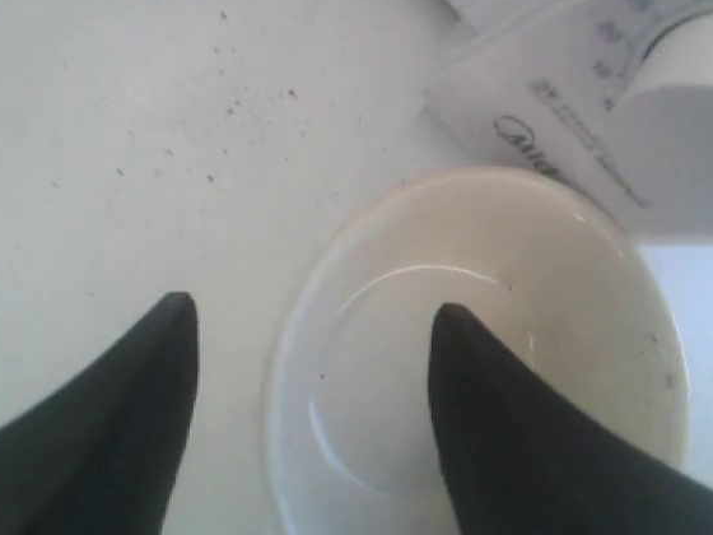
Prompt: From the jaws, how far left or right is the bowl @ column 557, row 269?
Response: 7 cm right

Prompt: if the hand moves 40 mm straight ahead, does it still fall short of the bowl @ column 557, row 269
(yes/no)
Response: Yes

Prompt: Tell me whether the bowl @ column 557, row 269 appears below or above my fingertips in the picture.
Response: Above

